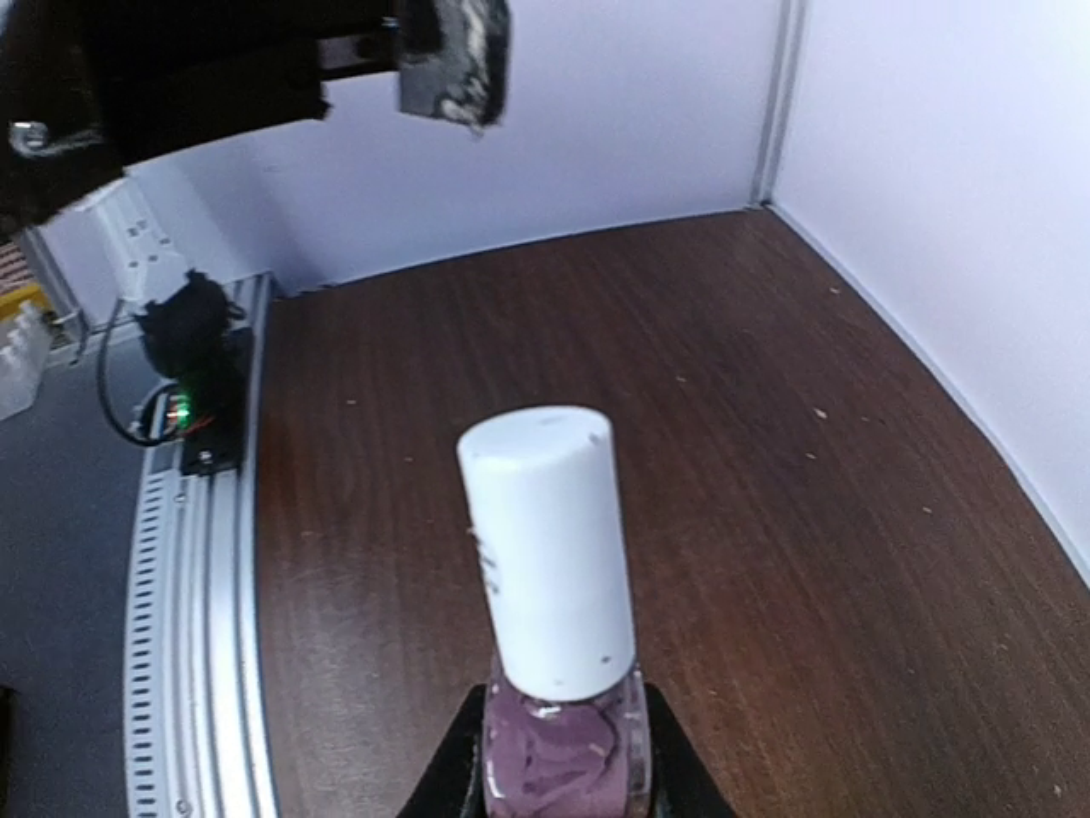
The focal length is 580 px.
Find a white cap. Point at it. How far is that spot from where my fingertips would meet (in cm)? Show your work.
Where the fingertips would meet: at (562, 715), depth ≈ 9.2 cm
White cap: at (539, 476), depth ≈ 5.3 cm
Forward = object depth − fingertip depth = 5.3 − 9.2 = -3.9 cm
Right of the fingertips ≈ -0.3 cm
Down from the fingertips ≈ -4.8 cm
Straight-line distance = √(forward² + right² + down²) = √((-3.9)² + (-0.3)² + (-4.8)²) = 6.2 cm
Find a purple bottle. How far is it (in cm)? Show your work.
Pixel: (566, 745)
Opposite edges: (493, 620), (631, 609)
Size in pixels = √((631 − 493)² + (620 − 609)²) = 138 px
Actual size ≈ 1.5 cm
Distance from the camera = focal length × actual size ÷ size in pixels = 580 × 1.5 ÷ 138 = 6.3 cm
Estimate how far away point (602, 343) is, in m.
0.583
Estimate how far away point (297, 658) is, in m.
0.368
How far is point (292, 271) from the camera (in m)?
0.674
